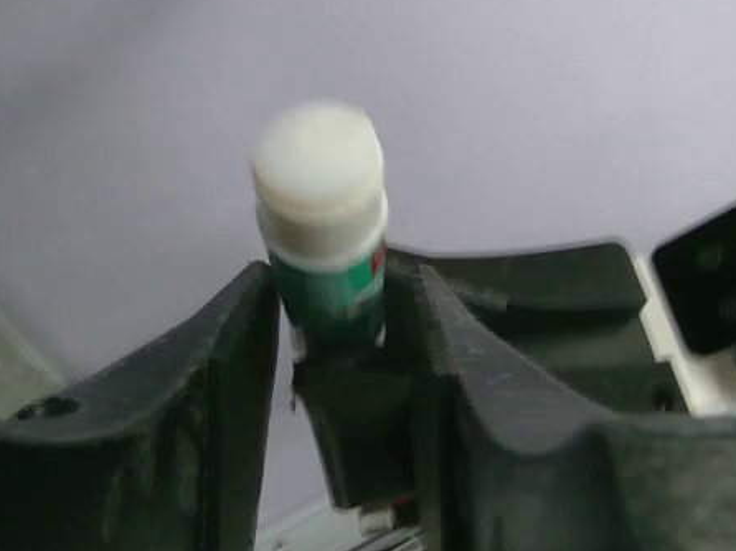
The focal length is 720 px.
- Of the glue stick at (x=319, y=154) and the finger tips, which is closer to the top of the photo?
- The glue stick at (x=319, y=154).
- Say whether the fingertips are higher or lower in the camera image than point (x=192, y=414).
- Higher.
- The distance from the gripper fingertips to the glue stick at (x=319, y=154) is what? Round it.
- 5 centimetres.
